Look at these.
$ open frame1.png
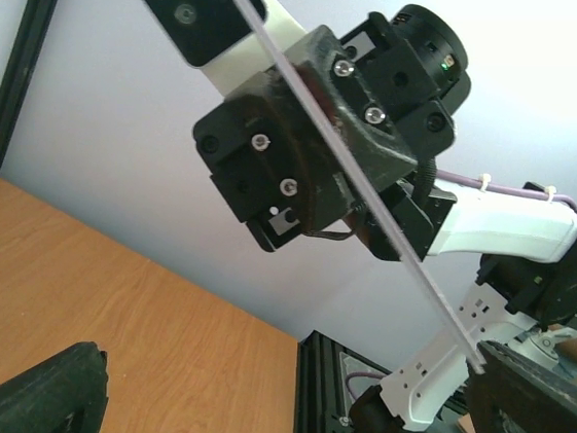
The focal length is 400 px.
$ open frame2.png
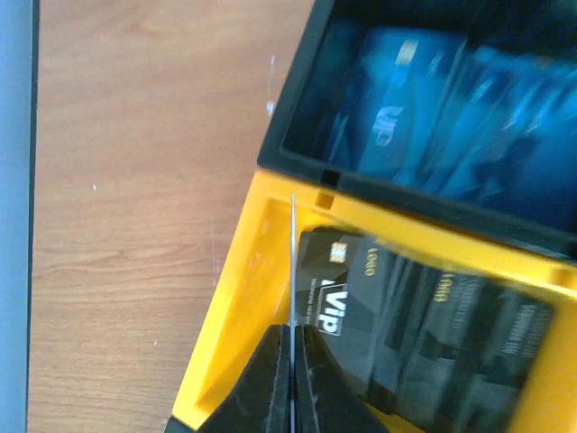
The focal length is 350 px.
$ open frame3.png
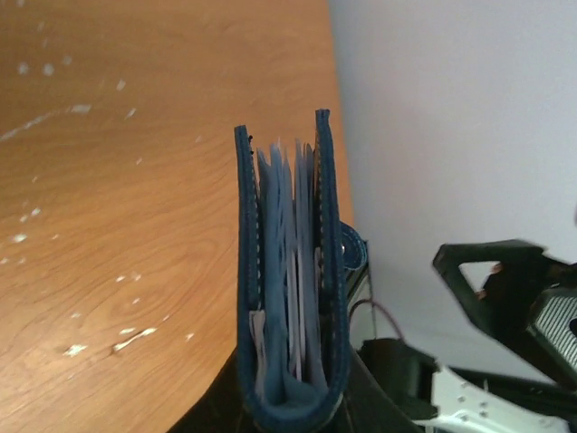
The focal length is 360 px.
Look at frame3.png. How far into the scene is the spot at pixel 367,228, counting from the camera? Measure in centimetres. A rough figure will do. 71 cm
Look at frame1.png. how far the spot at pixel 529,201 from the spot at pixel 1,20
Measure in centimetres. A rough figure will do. 78 cm
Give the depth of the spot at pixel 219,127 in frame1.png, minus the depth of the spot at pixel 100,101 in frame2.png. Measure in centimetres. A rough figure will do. -12 cm
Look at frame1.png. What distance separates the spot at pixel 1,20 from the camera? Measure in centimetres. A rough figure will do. 63 cm
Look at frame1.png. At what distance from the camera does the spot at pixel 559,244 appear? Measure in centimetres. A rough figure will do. 38 cm
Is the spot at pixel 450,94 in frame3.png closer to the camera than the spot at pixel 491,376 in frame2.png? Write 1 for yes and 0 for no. 0
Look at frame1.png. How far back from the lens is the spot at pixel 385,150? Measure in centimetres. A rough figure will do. 13 cm
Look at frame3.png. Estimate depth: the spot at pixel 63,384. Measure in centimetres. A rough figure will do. 19 cm
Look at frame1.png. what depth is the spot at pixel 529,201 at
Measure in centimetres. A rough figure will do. 36 cm
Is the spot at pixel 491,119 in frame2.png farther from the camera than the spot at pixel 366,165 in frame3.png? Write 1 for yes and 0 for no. 0
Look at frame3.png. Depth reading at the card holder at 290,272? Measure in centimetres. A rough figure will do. 8 cm
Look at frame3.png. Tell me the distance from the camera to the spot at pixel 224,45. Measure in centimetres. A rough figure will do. 33 cm
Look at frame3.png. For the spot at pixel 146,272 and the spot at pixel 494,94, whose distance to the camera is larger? The spot at pixel 494,94
